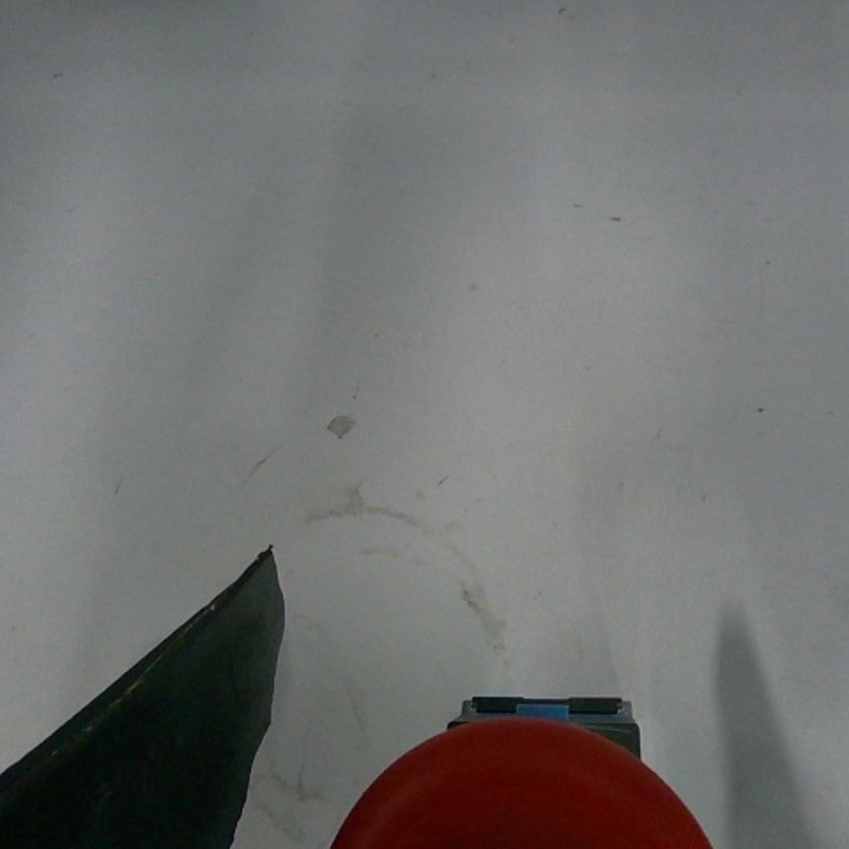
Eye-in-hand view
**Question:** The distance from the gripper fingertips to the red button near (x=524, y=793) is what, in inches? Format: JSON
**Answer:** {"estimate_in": 1.5}

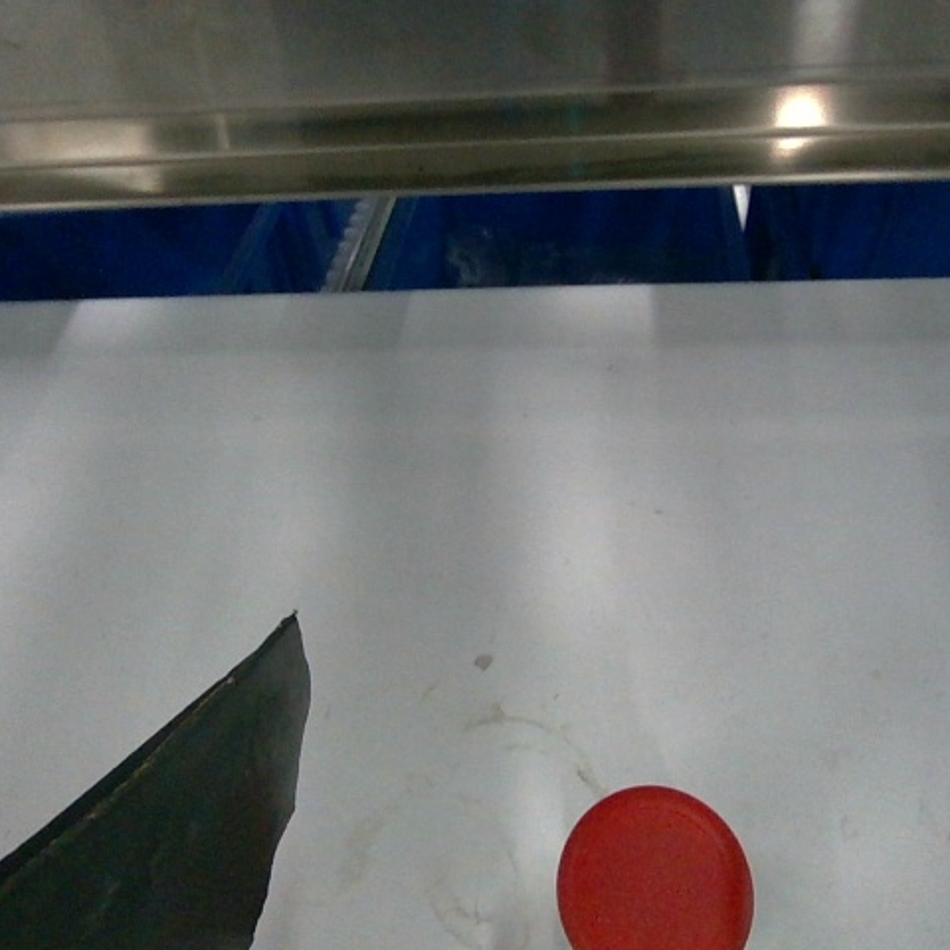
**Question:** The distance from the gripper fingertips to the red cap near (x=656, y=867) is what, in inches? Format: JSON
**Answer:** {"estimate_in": 2.9}

